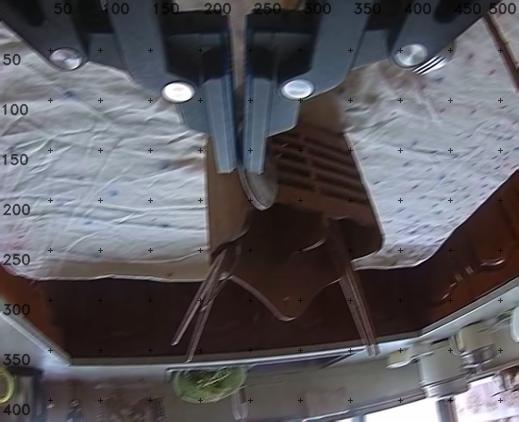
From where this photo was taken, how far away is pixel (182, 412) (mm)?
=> ~1527 mm.
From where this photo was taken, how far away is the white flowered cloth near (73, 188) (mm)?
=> ~396 mm.
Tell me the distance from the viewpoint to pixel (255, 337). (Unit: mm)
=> ~1280 mm.
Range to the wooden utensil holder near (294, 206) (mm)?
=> ~294 mm.
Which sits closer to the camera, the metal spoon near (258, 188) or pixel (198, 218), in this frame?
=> The metal spoon near (258, 188).
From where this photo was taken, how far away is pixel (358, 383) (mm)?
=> ~1816 mm.
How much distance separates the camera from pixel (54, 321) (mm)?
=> ~955 mm.
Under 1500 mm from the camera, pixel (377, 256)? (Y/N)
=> Y.
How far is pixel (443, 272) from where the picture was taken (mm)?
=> ~1357 mm.
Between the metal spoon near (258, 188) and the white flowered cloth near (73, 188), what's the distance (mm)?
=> ~339 mm.
